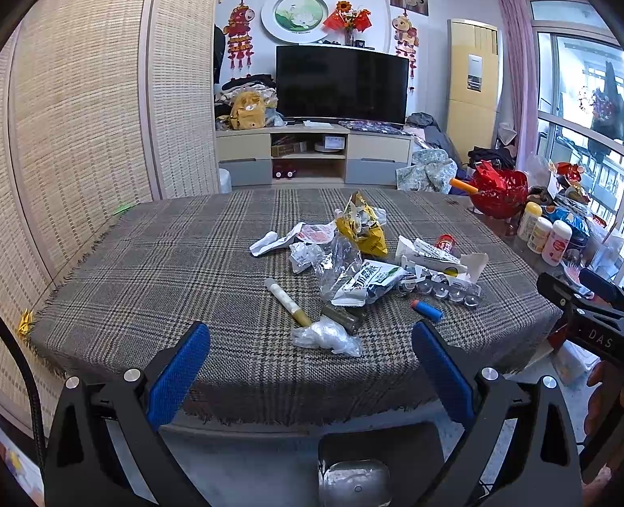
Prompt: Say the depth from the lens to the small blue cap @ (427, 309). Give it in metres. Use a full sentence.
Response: The small blue cap @ (427, 309) is at a depth of 0.285 metres.

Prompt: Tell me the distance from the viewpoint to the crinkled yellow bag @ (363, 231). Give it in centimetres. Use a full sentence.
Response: From the viewpoint of this photo, the crinkled yellow bag @ (363, 231) is 36.9 centimetres away.

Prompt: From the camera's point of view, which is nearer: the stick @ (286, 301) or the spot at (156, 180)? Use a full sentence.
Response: Comparing the stick @ (286, 301) and the spot at (156, 180), the smaller distance from the camera belongs to the stick @ (286, 301).

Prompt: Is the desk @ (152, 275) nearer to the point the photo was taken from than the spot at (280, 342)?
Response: no

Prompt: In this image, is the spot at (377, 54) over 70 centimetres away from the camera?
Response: yes

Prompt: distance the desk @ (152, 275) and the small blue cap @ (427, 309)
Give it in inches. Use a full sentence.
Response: Between the desk @ (152, 275) and the small blue cap @ (427, 309), the distance is 16.3 inches.

